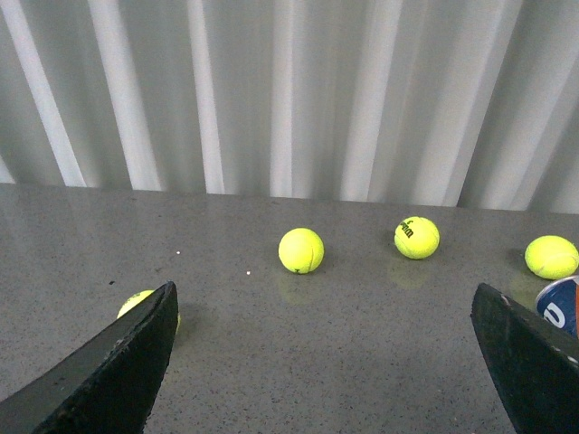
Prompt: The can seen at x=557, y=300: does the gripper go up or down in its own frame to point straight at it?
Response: Down

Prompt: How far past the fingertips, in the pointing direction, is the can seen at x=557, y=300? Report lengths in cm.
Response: ~21.8 centimetres

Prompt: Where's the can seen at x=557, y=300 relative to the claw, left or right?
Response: Right

